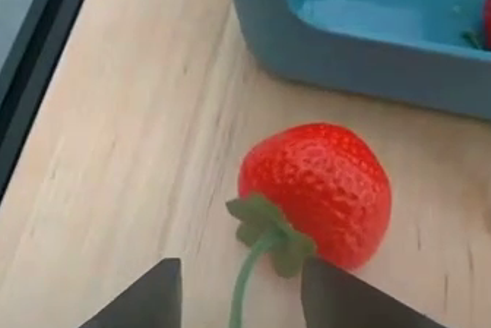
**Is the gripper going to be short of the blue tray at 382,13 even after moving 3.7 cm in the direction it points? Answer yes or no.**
yes

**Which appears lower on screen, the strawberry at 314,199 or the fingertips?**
the fingertips

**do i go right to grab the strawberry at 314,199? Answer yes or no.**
yes

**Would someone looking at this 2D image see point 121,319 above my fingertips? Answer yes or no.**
no

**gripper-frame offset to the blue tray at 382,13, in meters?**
0.051 right, 0.056 up, 0.081 forward

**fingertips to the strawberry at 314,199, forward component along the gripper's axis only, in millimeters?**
8

